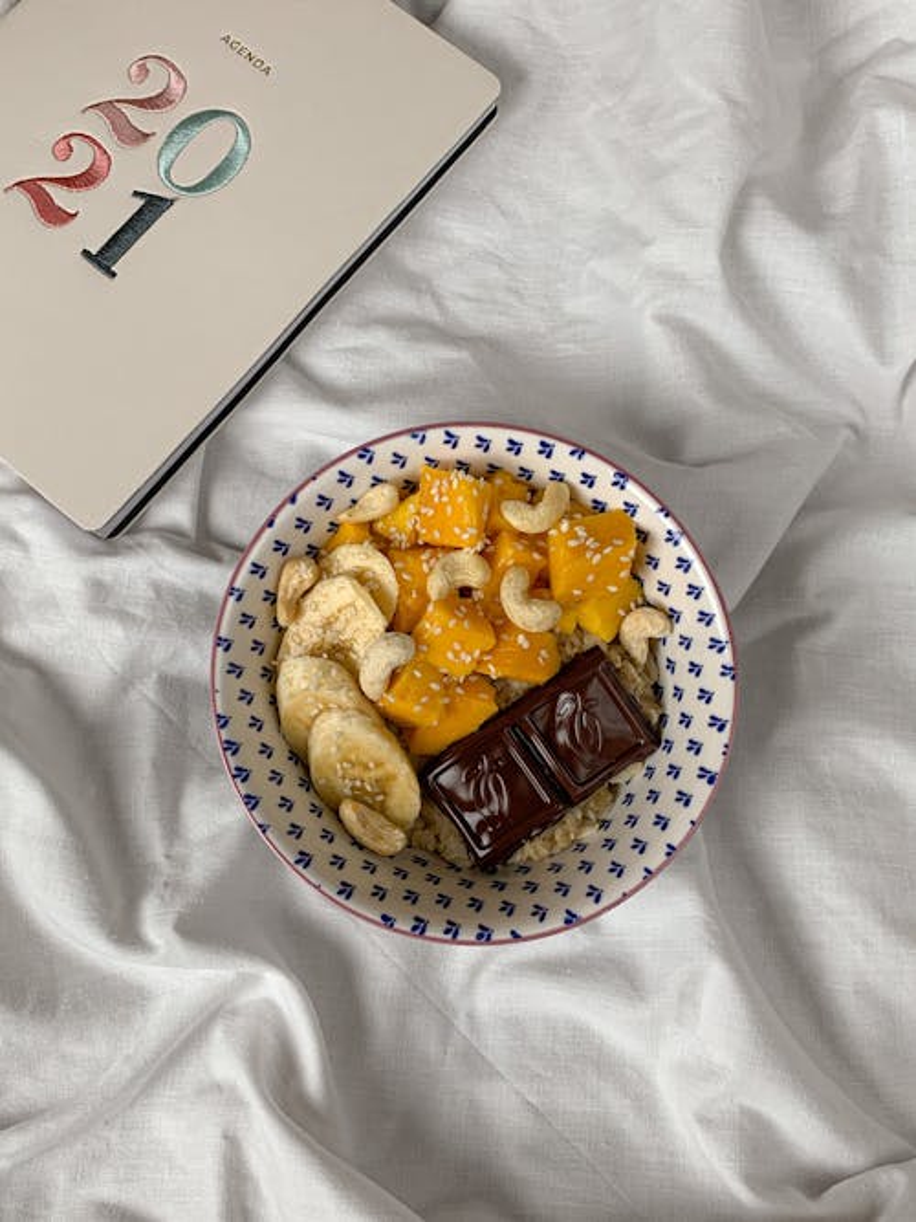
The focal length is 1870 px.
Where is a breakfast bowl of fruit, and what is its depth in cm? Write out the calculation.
Position in the image: (475, 684)
Endpoints: (244, 552), (702, 812)
Span in the image = √((702 − 244)² + (812 − 552)²) = 527 px
Physical span ≈ 14.8 cm
Distance from the camera = focal length × physical span / span in the image = 1870 × 14.8 / 527 = 52.5 cm
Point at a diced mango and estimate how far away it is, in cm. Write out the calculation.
Position in the image: (590, 554)
Endpoints: (552, 590), (629, 517)
Span in the image = √((629 − 552)² + (590 − 517)²) = 106 px
Physical span ≈ 3.0 cm
Distance from the camera = focal length × physical span / span in the image = 1870 × 3.0 / 106 = 52.9 cm
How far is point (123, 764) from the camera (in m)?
0.568
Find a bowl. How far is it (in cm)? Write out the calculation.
Position in the image: (420, 872)
Endpoints: (215, 656), (724, 752)
Span in the image = √((724 − 215)² + (752 − 656)²) = 518 px
Physical span ≈ 14.5 cm
Distance from the camera = focal length × physical span / span in the image = 1870 × 14.5 / 518 = 52.3 cm
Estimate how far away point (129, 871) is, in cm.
56.3
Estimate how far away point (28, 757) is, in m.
0.560
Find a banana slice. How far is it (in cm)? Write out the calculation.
Position in the image: (361, 766)
Endpoints: (314, 722), (416, 814)
Span in the image = √((416 − 314)² + (814 − 722)²) = 137 px
Physical span ≈ 3.8 cm
Distance from the camera = focal length × physical span / span in the image = 1870 × 3.8 / 137 = 51.9 cm
